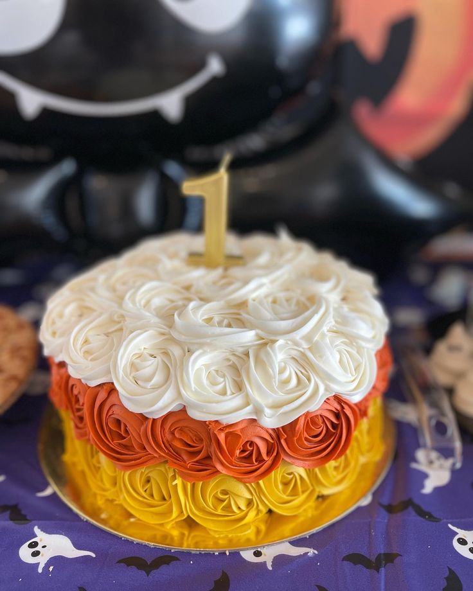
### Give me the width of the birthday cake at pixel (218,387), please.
around 8.1 in

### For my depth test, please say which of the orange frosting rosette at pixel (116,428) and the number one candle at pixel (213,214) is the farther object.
the number one candle

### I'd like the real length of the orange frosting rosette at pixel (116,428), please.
around 2.2 in

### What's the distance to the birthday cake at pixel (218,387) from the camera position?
around 19.3 in

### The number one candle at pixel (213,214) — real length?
around 3.0 in

